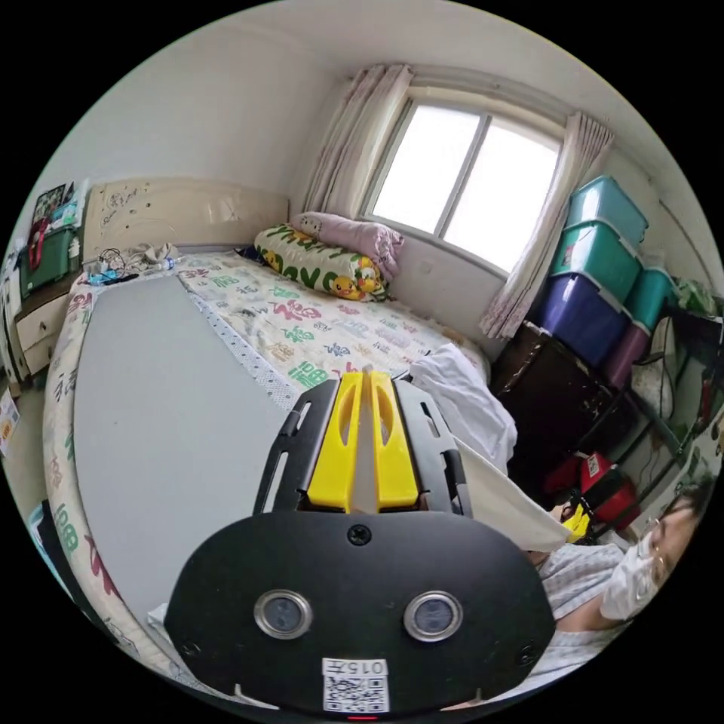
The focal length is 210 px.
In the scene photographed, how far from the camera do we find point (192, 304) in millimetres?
785

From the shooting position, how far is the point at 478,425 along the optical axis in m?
0.574

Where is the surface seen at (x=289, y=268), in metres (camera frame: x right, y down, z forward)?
(-0.611, -0.813, 1.548)

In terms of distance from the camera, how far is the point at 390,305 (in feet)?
6.069

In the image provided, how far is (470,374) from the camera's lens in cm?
66.4

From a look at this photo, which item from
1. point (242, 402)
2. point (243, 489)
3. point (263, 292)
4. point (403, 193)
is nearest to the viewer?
point (243, 489)

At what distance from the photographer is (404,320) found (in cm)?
161.7

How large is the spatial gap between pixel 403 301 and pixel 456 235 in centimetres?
90.8

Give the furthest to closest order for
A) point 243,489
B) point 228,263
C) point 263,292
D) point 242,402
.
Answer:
point 228,263 > point 263,292 > point 242,402 > point 243,489

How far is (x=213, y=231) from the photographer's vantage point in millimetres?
1625

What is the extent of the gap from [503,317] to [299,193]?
106.26 inches

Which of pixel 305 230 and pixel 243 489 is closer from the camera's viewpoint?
pixel 243 489

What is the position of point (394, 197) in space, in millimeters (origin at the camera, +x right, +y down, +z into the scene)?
(342, -1957, 1943)

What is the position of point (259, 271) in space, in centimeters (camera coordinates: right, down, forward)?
(-85.2, -79.0, 149.7)

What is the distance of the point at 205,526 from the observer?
23.5cm

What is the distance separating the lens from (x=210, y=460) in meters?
0.339

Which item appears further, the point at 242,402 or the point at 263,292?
the point at 263,292

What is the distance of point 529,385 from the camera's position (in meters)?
1.035

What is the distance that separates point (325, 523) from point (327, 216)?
2.145m

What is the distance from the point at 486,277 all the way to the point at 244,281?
1974 millimetres

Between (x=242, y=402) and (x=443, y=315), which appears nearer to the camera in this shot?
(x=242, y=402)

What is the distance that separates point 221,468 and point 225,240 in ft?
8.350

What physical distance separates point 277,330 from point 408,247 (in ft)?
5.354
